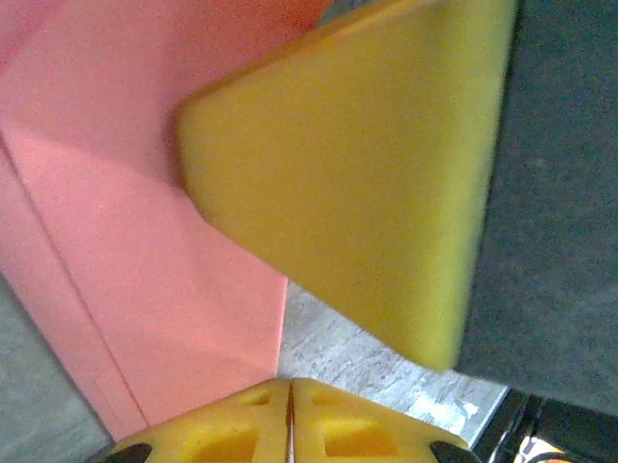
Relative to where the jaws point in the wrist view, the pink sheet at pixel (62, 83) is 6.8 cm up.
The lateral correction needed for the pink sheet at pixel (62, 83) is to the left.
